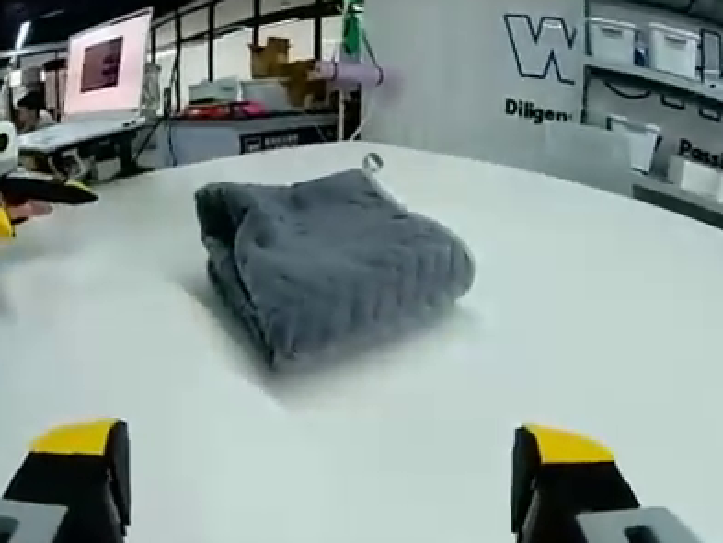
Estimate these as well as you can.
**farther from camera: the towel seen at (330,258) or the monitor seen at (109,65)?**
The monitor.

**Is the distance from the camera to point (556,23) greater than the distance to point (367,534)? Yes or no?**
Yes.

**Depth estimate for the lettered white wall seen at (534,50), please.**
The lettered white wall seen at (534,50) sits about 214.7 centimeters away.

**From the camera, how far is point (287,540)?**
Somewhere near 14.5 centimeters.

